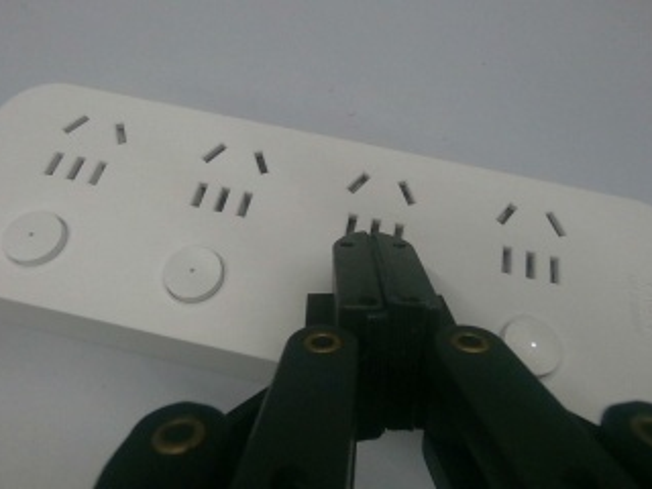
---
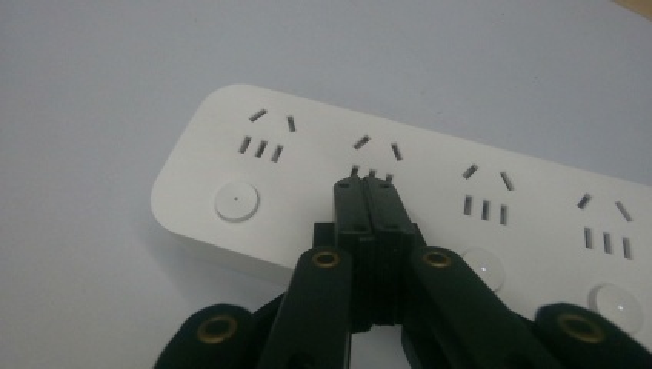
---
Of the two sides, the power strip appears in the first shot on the left.
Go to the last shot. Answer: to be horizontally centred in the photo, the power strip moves left.
